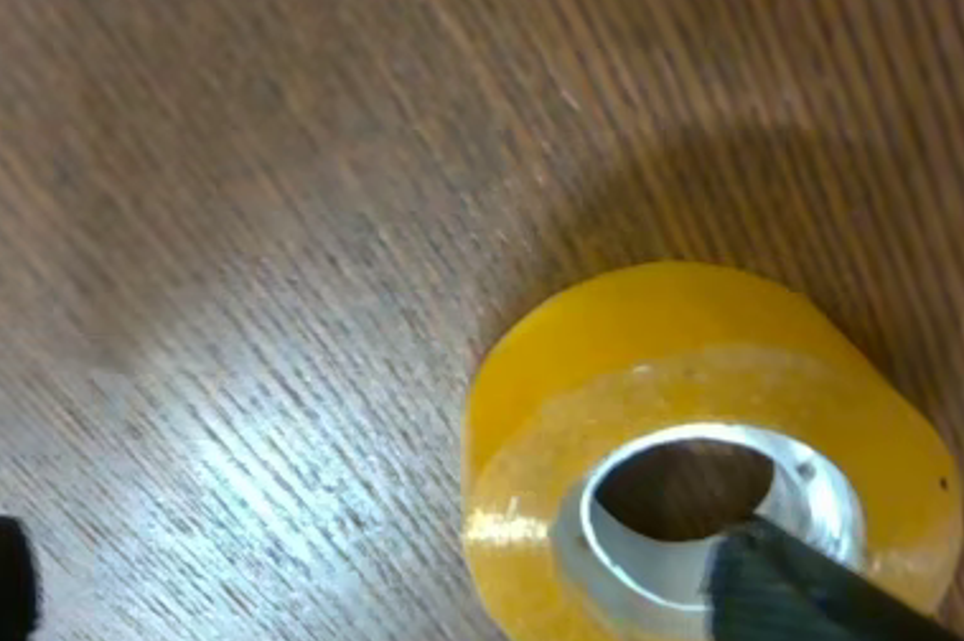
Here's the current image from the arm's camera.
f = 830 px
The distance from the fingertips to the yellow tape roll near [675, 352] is 4.1cm.
